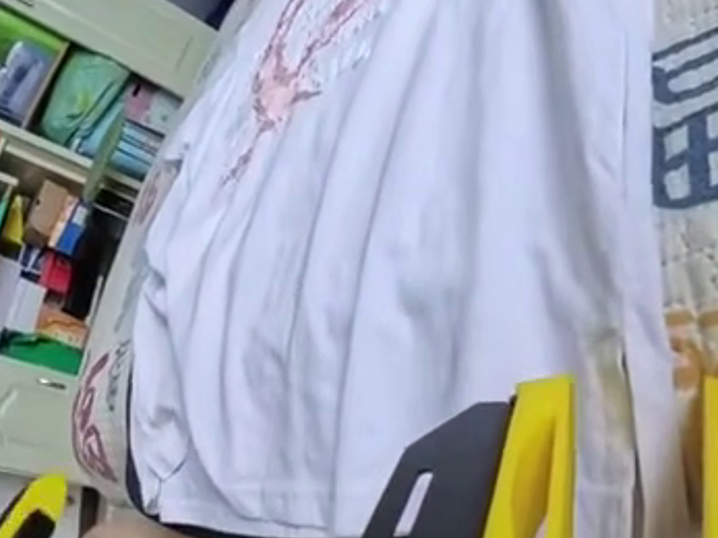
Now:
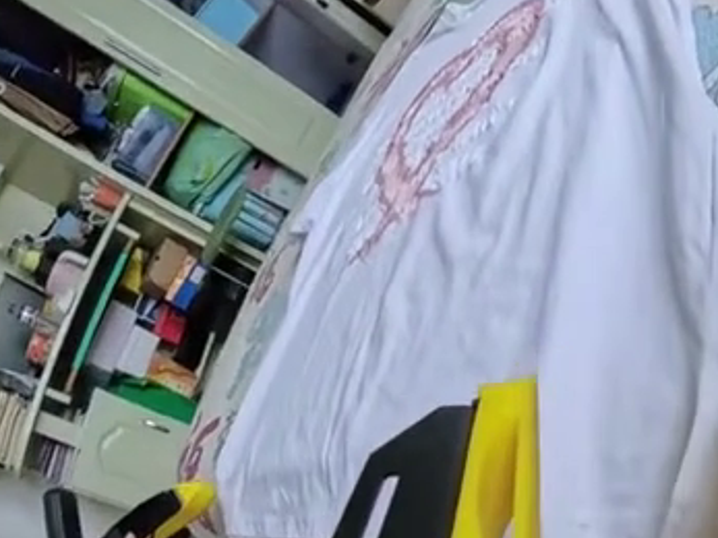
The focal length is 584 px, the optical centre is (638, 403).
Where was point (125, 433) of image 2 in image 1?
[19, 395]
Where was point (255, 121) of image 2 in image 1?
[132, 44]
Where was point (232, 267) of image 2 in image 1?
[115, 203]
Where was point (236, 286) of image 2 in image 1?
[119, 222]
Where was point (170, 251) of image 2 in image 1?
[50, 193]
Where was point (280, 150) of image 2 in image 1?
[157, 71]
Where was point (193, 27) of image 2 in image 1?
out of view
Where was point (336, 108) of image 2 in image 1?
[215, 22]
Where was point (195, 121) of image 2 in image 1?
[70, 51]
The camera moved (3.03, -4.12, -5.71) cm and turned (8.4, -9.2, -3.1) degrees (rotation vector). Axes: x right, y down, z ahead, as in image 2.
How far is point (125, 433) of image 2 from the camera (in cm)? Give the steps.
Same point in image 1: (19, 395)
Lens distortion: too large to triangulate
Depth by eye: about 264.4 cm
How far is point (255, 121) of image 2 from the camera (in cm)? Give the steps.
Same point in image 1: (132, 44)
Lens distortion: too large to triangulate
Depth by eye: about 312.0 cm
